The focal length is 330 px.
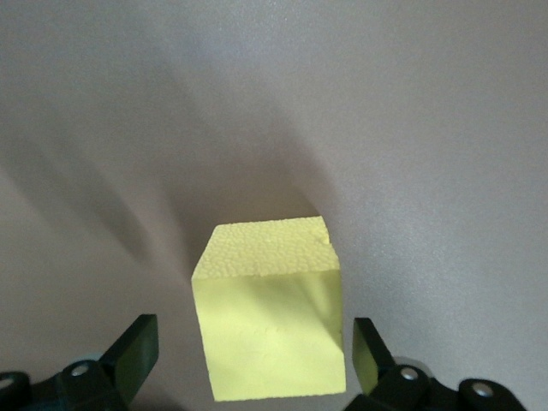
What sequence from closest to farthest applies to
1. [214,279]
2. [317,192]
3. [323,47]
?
[214,279]
[323,47]
[317,192]

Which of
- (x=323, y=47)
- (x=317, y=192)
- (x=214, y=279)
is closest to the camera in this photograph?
(x=214, y=279)

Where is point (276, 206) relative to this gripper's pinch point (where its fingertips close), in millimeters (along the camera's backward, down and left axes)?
(-17, -64, -10)

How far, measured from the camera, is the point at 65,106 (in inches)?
6.61

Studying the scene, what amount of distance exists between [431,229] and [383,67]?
91 millimetres

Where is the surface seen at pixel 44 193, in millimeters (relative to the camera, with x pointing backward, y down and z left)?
(-182, -8, 129)

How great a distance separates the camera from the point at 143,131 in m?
0.17

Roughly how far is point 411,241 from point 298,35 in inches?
4.89

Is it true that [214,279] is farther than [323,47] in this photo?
No

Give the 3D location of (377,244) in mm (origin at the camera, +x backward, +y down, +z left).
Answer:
(-188, 20, -57)

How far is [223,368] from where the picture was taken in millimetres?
142

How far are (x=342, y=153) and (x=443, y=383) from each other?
0.17m

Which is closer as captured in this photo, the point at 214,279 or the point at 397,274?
the point at 214,279

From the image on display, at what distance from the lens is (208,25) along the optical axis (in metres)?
0.16

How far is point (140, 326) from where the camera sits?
0.450 ft

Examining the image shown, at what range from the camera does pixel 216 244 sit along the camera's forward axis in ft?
0.52

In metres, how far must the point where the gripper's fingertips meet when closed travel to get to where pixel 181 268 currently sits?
0.06

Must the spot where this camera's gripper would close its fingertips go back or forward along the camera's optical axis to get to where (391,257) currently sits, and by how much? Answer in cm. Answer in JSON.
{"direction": "forward", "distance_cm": 2.6}

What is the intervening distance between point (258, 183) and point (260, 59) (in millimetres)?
62

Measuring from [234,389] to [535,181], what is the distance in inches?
7.30

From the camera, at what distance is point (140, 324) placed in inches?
5.45

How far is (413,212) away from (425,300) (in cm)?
5.7

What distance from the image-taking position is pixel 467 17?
0.15 m

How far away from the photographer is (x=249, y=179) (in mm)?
178

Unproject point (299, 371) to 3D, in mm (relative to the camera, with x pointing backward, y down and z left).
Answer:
(-141, 69, -10)

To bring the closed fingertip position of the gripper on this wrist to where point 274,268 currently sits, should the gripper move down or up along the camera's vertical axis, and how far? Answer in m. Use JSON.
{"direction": "up", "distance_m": 0.039}

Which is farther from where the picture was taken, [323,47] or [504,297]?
[504,297]
